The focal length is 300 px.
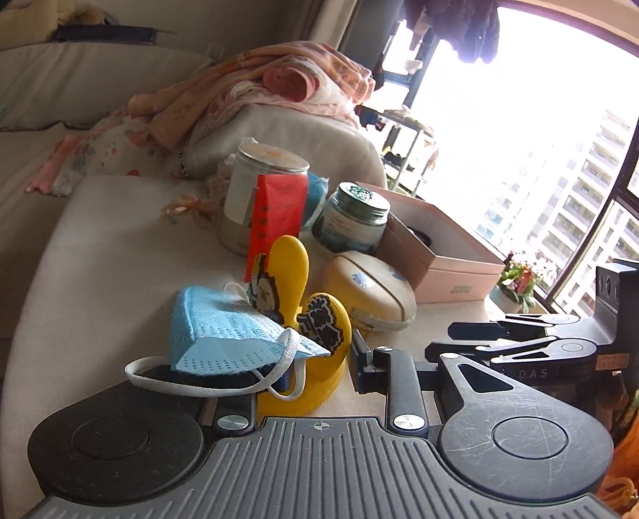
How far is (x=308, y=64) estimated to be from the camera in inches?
15.40

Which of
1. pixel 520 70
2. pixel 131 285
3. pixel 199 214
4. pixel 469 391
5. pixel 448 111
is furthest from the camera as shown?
pixel 448 111

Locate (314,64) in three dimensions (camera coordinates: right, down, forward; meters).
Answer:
(-0.011, -0.321, 0.406)

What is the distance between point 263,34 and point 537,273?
6.168 feet

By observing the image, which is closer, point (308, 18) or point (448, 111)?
point (308, 18)

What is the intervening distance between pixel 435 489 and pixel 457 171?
8.661ft

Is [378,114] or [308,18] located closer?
[308,18]

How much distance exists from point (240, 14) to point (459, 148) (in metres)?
2.034

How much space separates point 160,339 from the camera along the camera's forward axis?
0.181 meters

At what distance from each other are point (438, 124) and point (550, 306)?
1.742m

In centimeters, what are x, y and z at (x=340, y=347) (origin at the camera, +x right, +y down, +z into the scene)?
(0.8, 3.5, 12.4)

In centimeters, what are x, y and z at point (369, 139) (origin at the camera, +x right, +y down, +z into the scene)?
(8.6, -22.0, 49.5)

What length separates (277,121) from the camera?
1.289ft

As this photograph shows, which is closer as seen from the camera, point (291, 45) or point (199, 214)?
point (199, 214)

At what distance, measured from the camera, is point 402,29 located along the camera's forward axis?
1.571 meters

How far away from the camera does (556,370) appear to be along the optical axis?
140 millimetres

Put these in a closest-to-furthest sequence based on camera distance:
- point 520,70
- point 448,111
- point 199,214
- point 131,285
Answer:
point 131,285 < point 199,214 < point 520,70 < point 448,111

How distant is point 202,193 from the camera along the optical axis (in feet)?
1.215

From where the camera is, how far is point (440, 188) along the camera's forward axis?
7.879ft

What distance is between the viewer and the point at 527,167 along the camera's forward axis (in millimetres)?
1820

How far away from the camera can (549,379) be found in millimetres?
142

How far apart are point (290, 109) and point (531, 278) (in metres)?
1.702

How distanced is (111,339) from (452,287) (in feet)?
1.195
